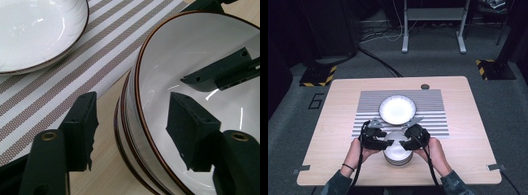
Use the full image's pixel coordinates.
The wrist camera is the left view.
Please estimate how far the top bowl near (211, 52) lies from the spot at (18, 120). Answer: 198 millimeters.
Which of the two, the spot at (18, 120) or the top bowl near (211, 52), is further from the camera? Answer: The spot at (18, 120).
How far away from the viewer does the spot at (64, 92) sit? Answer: 206 millimeters.
